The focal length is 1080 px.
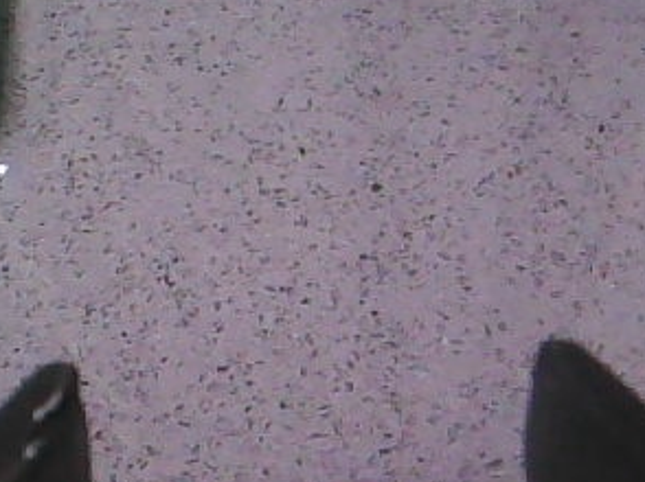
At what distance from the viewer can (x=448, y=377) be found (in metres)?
0.299

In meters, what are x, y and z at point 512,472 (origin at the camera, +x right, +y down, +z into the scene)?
(0.048, 0.059, 0.286)

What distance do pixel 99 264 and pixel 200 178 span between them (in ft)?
0.133

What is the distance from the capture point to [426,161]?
1.097 feet

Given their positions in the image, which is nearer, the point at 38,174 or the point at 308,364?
the point at 308,364

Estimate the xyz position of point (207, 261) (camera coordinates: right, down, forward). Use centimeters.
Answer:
(-3.4, 0.6, 31.9)

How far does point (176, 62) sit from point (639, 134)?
0.151 m

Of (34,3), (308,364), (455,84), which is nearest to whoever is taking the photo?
(308,364)

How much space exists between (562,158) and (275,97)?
0.093 metres

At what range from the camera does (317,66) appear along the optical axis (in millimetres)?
354

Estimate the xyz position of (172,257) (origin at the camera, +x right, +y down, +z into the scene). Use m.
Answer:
(-0.044, 0.005, 0.320)

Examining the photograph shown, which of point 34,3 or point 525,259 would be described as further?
point 34,3

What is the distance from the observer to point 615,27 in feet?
1.176

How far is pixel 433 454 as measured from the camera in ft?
0.947

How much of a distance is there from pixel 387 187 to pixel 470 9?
7.8cm

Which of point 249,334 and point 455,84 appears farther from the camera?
point 455,84

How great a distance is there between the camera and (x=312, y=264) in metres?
0.317

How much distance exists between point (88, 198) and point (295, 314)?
76 mm

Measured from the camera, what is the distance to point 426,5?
14.42 inches

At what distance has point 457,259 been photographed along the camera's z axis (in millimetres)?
316

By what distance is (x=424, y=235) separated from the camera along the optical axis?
0.321 m

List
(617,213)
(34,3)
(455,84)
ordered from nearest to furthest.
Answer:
(617,213)
(455,84)
(34,3)

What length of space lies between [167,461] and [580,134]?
0.158 metres
